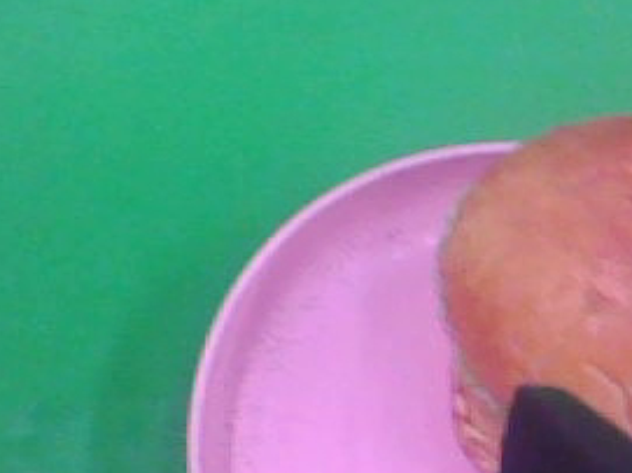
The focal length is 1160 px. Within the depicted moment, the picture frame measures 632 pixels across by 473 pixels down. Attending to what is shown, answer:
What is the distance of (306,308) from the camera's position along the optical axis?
15.14 inches

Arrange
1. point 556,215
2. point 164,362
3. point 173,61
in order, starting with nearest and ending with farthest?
1. point 556,215
2. point 164,362
3. point 173,61

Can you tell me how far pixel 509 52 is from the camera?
0.468m

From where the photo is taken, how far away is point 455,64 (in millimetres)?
465

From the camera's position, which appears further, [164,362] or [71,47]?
[71,47]

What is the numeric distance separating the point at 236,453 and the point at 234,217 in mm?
96

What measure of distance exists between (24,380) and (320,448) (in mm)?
101

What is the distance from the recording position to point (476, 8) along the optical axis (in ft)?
1.581

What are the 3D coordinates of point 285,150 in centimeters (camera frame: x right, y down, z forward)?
(-1.1, -3.2, 43.9)

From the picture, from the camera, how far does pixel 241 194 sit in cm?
42.7

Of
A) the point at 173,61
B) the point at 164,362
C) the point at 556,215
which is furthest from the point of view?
the point at 173,61

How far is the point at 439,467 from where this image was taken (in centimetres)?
36.1

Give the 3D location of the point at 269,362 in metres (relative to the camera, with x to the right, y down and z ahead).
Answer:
(-0.015, 0.040, 0.375)

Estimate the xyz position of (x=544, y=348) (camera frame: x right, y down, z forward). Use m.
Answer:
(0.053, 0.026, 0.288)

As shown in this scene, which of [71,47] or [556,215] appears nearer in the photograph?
[556,215]

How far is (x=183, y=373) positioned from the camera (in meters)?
0.386

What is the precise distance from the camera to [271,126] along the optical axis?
44.6 cm

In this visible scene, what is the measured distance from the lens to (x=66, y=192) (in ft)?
1.404

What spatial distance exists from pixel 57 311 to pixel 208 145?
8.8 cm

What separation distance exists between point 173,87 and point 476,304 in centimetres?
19.8

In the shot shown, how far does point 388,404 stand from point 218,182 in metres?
0.110

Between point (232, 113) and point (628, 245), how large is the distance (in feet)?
0.656
